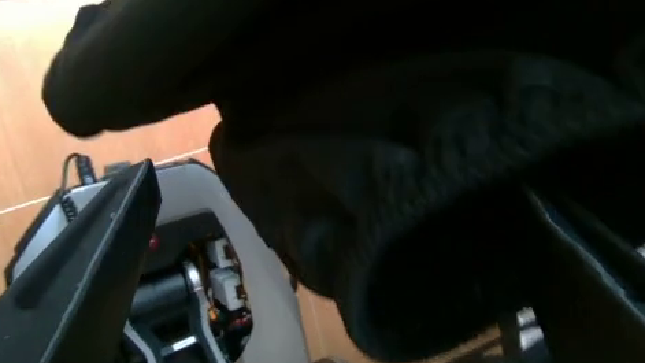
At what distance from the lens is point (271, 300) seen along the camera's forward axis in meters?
0.96

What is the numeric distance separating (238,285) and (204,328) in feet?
0.52

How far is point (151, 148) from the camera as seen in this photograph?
105.3cm

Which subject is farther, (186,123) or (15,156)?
(186,123)

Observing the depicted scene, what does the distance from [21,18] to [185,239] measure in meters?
0.57

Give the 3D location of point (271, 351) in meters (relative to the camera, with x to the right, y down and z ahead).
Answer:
(-0.115, 0.377, 0.978)

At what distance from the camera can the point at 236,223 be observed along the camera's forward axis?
0.92 meters

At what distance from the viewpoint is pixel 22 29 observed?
0.88 m

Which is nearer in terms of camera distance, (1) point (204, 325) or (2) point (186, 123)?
(1) point (204, 325)

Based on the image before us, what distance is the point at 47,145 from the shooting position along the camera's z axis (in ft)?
3.05

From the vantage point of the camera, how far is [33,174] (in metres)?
0.92

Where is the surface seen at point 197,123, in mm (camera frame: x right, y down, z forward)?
(-317, -146, 1113)

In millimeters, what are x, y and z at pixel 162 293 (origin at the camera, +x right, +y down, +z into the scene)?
(-325, 226, 877)

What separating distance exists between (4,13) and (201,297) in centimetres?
70.6

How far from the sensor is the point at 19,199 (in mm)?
908

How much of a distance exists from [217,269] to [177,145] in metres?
0.32

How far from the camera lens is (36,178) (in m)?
0.92

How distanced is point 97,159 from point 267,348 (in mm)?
573

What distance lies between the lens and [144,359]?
32.01 inches

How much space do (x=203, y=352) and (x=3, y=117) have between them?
2.084 feet
